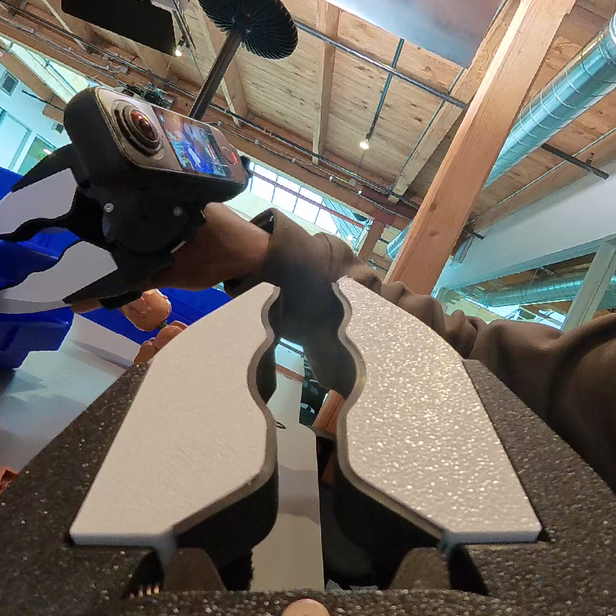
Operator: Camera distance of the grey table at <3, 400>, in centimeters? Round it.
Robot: 31 centimeters.
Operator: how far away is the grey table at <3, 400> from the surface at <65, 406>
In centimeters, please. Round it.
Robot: 5 centimeters.
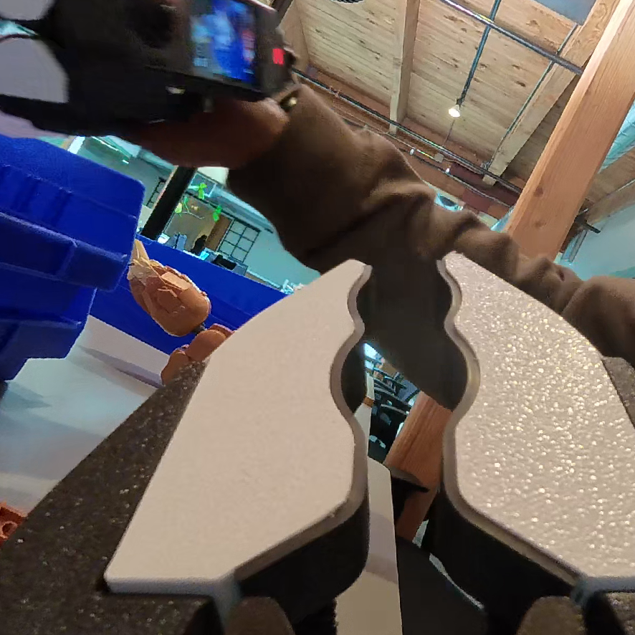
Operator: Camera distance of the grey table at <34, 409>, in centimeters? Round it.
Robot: 38 centimeters.
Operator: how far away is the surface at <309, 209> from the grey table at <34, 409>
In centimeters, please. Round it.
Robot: 21 centimeters.
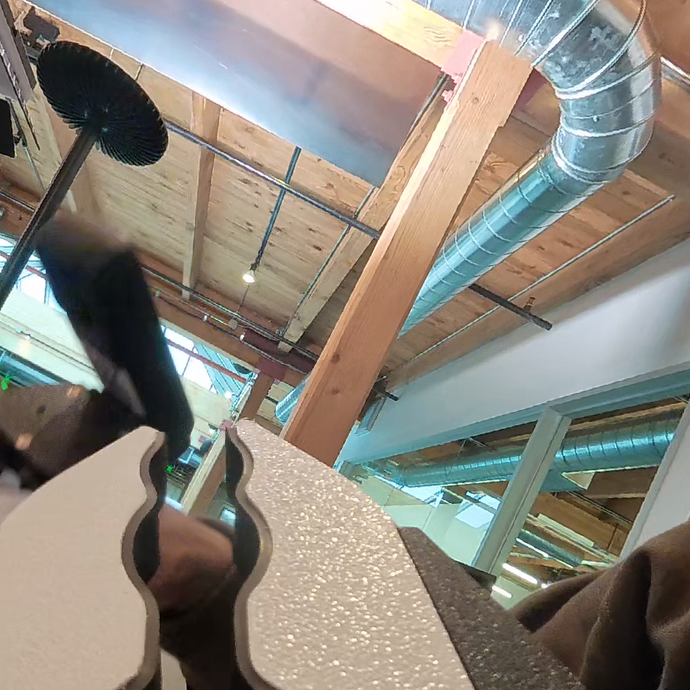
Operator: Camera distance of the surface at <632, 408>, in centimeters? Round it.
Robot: 416 centimeters.
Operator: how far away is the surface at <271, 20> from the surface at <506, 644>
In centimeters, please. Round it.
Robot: 270 centimeters.
